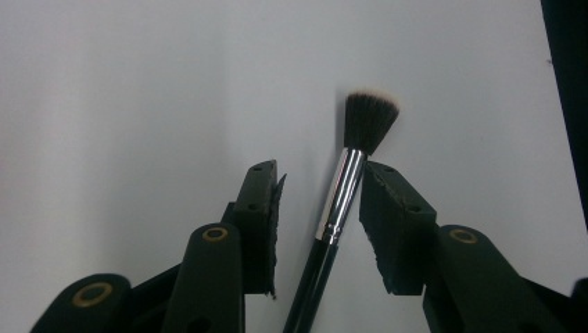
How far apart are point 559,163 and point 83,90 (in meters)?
0.253

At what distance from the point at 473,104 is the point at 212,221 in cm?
14.8

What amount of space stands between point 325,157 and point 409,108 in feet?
0.170

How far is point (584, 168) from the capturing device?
15.3 centimetres

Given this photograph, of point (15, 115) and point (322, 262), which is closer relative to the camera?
point (322, 262)

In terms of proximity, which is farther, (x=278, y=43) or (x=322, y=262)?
(x=278, y=43)

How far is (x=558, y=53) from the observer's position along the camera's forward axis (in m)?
0.161

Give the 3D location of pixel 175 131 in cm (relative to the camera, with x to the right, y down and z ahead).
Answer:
(-6.1, -1.8, 15.7)

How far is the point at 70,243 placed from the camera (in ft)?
0.491

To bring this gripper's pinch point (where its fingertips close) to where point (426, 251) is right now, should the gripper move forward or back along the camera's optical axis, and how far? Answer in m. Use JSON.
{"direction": "back", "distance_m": 0.040}

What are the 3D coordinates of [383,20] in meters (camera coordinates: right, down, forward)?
(0.050, -0.080, 0.163)

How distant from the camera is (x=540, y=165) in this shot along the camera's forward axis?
0.153 m

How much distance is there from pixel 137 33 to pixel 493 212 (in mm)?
210

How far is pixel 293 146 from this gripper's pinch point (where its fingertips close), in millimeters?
47

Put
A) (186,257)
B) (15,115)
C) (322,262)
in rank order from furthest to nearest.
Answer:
1. (15,115)
2. (322,262)
3. (186,257)

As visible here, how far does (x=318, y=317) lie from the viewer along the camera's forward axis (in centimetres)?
14.5

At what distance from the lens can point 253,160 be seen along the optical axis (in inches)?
6.08

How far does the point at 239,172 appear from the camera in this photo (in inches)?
6.05

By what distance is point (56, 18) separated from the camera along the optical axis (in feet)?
0.541

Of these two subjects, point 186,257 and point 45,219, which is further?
point 45,219

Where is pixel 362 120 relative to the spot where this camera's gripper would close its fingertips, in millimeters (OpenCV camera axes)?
(22, -28, 27)

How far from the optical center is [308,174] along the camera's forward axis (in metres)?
0.153

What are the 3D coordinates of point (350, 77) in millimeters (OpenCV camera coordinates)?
(31, -47, 159)

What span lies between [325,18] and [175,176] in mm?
117

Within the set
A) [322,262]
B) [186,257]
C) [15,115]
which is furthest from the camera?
[15,115]

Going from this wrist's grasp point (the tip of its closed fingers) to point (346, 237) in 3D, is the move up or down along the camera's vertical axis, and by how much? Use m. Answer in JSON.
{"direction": "down", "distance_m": 0.029}
